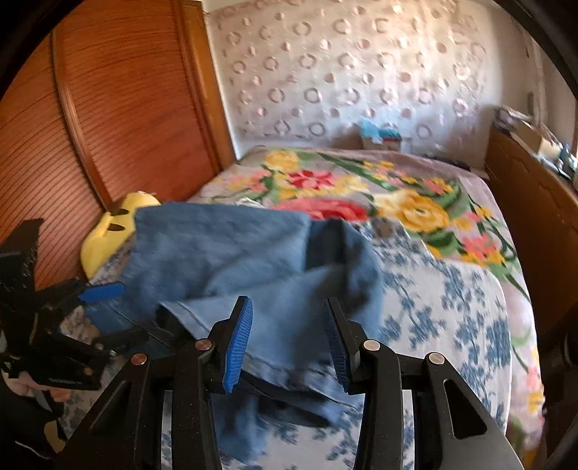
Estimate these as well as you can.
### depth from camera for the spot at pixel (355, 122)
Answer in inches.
65.0 in.

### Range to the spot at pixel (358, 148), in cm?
177.9 cm.

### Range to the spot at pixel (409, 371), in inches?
2.7 in.

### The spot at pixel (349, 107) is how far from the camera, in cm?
157.8 cm.

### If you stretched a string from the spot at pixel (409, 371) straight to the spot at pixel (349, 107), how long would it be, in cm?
202.0 cm.

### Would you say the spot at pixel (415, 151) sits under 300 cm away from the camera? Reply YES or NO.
YES.

